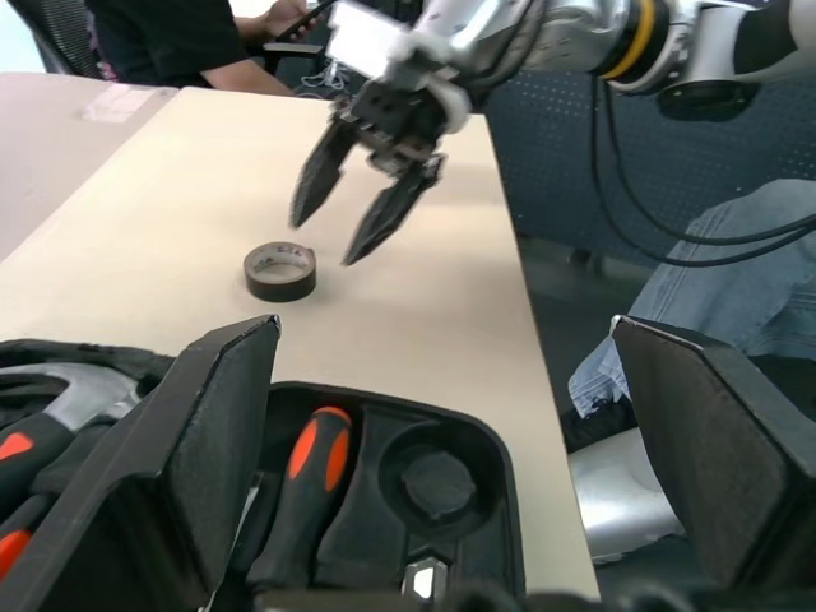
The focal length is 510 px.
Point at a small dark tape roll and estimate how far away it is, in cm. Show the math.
Location: (278, 270)
Edge pixels: (244, 275), (316, 269)
Span in pixels = √((316 − 244)² + (275 − 269)²) = 72 px
Physical span ≈ 4.8 cm
Distance = focal length × physical span / span in pixels = 510 × 4.8 / 72 = 34.0 cm
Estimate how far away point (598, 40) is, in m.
0.313
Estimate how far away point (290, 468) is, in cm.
22.7
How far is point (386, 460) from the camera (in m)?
0.237
